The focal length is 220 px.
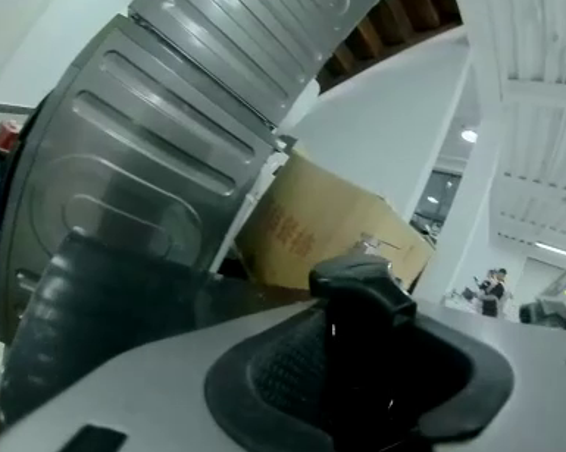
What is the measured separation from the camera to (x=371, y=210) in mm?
547

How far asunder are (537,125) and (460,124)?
106.4cm

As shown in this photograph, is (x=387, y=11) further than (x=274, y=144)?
Yes

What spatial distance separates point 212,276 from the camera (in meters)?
0.310

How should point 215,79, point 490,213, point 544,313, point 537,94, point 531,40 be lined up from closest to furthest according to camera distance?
point 544,313 < point 215,79 < point 531,40 < point 537,94 < point 490,213

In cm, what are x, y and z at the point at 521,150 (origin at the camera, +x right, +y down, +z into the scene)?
(288.9, -87.8, 160.4)

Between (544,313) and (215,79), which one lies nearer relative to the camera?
(544,313)

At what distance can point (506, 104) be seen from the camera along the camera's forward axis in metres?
1.134

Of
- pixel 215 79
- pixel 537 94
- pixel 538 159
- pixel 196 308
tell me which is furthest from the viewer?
pixel 538 159

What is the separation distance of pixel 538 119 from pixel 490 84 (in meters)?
0.873

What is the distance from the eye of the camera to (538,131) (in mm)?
1194

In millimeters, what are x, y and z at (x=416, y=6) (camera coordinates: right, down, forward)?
(840, -1588, 921)

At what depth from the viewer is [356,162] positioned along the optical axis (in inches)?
54.13

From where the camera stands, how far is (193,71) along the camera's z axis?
0.426m

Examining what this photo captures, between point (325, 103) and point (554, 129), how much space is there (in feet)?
8.255

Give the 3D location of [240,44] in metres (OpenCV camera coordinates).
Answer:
(-0.129, -0.418, 0.440)

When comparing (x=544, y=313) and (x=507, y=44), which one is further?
(x=507, y=44)

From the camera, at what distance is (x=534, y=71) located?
768 mm

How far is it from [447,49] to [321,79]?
1128mm

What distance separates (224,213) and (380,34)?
6.017ft

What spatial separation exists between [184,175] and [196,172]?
27mm

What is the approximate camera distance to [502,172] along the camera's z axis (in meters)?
2.217

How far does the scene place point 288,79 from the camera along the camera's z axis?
533 millimetres
